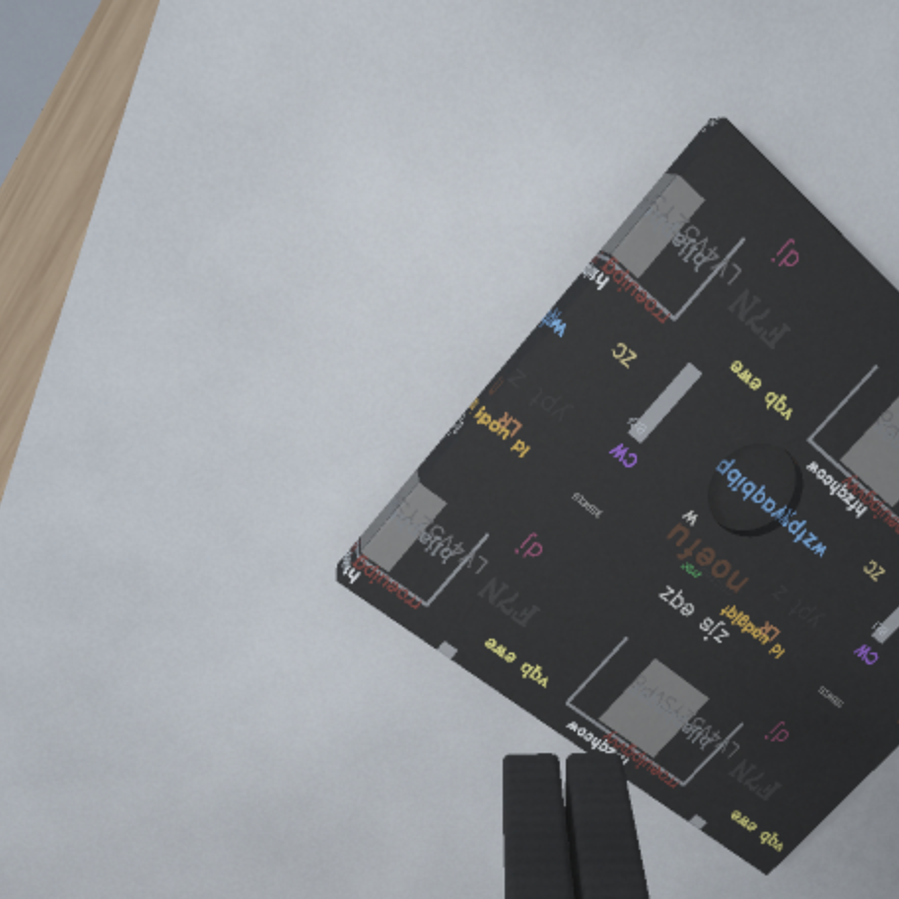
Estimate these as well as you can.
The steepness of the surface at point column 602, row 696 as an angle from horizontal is 0°.
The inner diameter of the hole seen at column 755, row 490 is 0.8 inches.
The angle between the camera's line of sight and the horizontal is 72°.
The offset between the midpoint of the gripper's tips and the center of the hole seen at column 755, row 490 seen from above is 2.2 inches.
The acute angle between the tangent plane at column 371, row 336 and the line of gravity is 90°.
